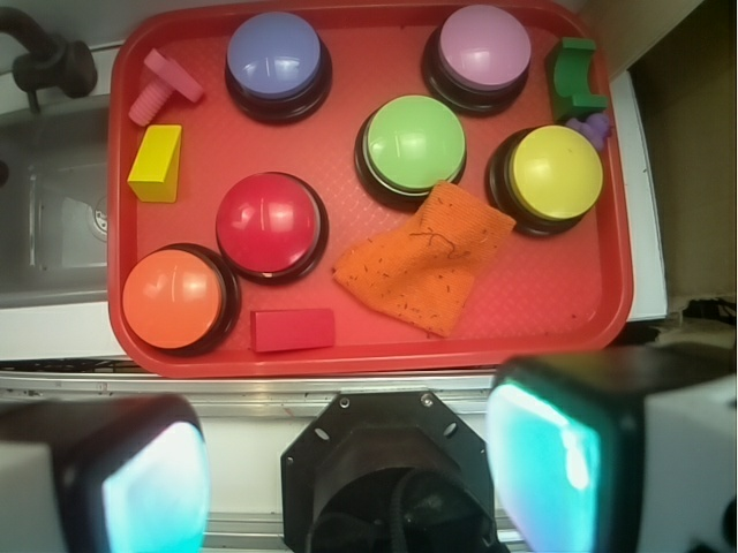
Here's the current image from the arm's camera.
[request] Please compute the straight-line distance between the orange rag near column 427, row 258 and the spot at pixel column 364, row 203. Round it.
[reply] Close to 0.07 m.
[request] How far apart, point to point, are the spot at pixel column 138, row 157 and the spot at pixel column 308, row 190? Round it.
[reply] It's about 0.14 m.
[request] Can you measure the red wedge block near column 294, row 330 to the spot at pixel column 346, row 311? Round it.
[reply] Estimated: 0.04 m.
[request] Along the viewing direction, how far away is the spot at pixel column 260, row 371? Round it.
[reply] It's about 0.29 m away.
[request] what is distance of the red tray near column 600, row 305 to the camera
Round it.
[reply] Maybe 0.30 m.
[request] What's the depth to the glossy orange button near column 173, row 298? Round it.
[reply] 0.27 m or so.
